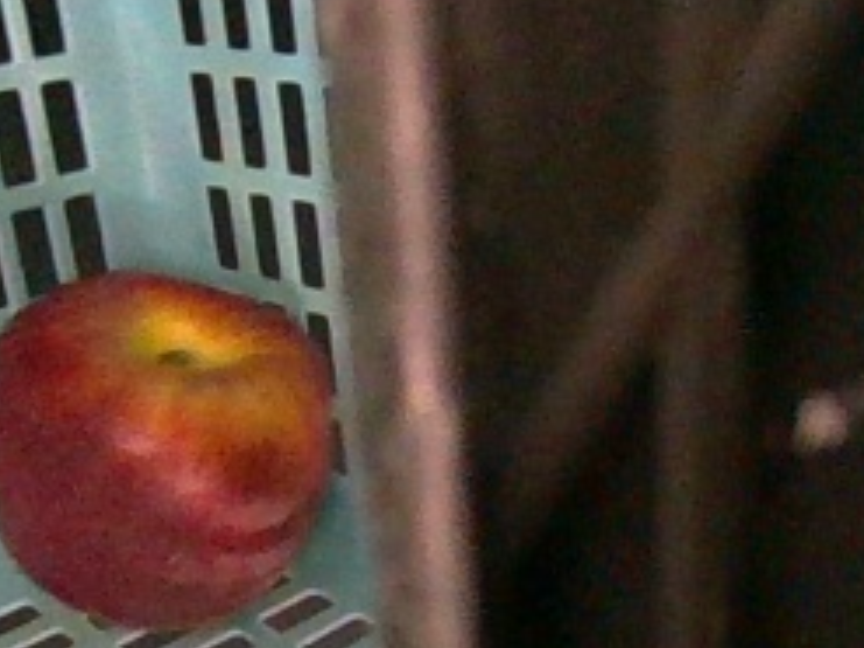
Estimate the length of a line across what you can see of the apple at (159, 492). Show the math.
True size ~ 8.0 cm
Edge pixels: (159, 274), (159, 628)
Size in the image = 628 - 274 = 354 px
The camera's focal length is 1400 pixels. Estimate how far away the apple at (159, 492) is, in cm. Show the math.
Depth = focal length * true size / size in the image = 1400 * 8.0 / 354 = 31.6 cm
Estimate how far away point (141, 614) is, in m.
0.311
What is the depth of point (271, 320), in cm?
32.5
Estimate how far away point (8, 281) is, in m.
0.323
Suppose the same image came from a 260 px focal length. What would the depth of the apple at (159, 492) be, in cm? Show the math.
Depth = focal length * true size / size in the image = 260 * 8.0 / 354 = 5.9 cm
